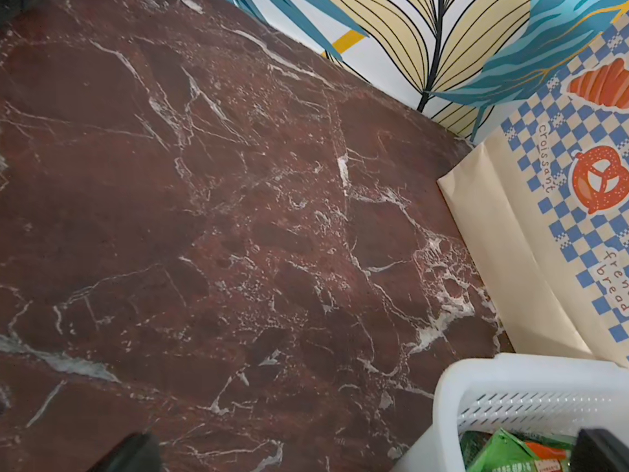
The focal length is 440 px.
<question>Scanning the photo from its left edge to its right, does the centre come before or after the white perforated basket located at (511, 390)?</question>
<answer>Before.</answer>
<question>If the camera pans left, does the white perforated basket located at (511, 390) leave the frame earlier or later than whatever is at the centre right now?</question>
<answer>Earlier.</answer>
